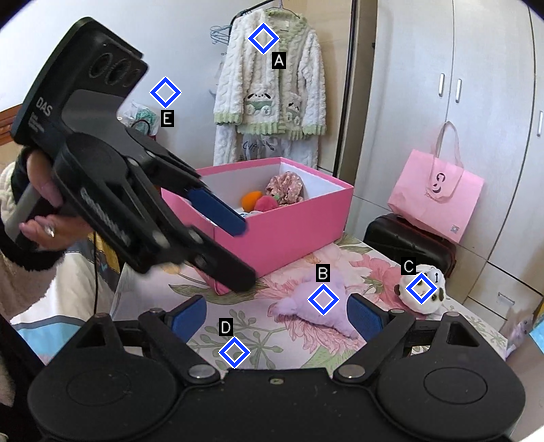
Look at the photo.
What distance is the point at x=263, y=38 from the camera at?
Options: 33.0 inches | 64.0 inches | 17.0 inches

33.0 inches

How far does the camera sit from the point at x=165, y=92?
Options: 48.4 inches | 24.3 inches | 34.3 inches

48.4 inches

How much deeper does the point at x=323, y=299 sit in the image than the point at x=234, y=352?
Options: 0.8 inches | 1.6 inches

1.6 inches

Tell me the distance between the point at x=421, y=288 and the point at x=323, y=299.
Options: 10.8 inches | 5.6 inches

5.6 inches

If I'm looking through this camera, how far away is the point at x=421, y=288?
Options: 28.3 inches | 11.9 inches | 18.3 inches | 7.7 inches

11.9 inches

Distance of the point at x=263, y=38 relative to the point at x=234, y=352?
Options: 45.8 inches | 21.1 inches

45.8 inches

